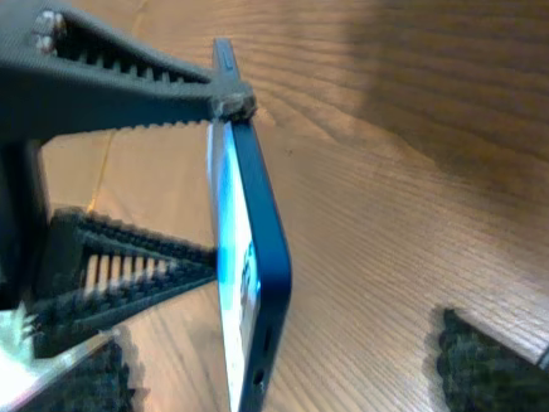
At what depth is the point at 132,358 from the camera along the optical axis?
0.287 ft

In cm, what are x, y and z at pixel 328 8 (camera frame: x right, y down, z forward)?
(4.1, -15.0, 31.2)

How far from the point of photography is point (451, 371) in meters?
0.08

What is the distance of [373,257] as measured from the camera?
0.24 meters

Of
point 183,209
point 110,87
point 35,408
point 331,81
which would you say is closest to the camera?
point 35,408

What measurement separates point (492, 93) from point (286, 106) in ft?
0.55

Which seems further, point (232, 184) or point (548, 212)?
point (548, 212)

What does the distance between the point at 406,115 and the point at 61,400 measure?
224mm

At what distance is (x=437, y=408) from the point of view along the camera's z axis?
0.643 ft

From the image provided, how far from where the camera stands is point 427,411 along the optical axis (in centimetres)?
20.0

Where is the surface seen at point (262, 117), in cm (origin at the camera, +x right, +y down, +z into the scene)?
(-1.1, -7.7, 36.0)

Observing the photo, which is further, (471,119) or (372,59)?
(372,59)

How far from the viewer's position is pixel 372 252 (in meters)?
0.24

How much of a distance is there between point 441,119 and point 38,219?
20.0 centimetres

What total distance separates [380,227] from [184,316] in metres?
0.26

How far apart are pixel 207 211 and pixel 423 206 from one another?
24.5cm

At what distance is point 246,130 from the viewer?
122mm

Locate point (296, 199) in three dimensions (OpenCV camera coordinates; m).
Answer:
(0.016, -0.005, 0.307)

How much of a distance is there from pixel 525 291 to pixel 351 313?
0.325 ft

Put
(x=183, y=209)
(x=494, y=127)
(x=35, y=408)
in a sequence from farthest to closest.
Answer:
(x=183, y=209) → (x=494, y=127) → (x=35, y=408)

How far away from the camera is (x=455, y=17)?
22.4 centimetres

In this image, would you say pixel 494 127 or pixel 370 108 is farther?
pixel 370 108

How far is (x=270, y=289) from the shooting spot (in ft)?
0.26
